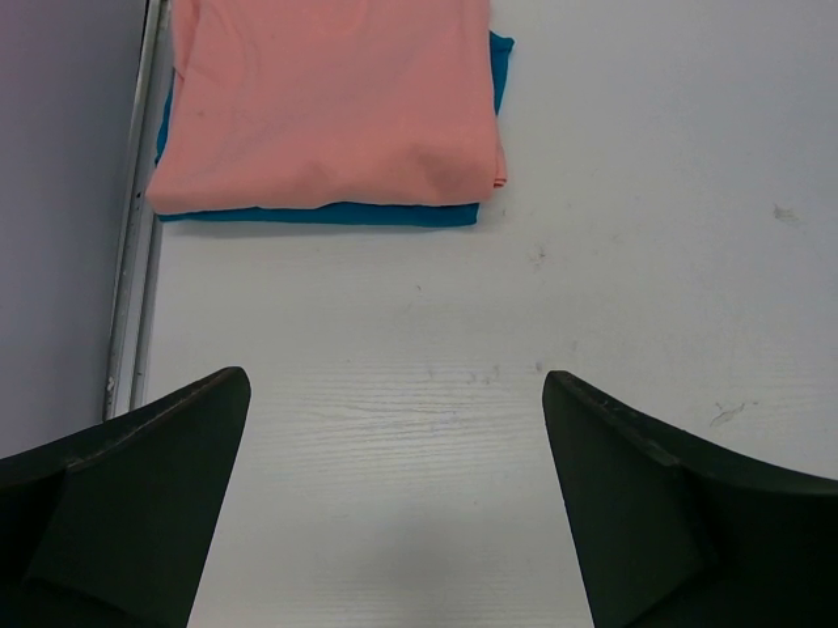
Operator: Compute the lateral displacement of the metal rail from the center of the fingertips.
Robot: 22.6 cm left
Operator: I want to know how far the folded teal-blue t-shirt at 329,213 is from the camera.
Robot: 37.2 cm
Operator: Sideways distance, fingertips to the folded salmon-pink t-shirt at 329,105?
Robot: 5.3 cm left
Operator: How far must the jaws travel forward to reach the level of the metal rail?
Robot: 21.9 cm
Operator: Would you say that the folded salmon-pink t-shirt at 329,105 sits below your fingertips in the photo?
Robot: no
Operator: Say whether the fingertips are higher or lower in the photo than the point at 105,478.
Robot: higher
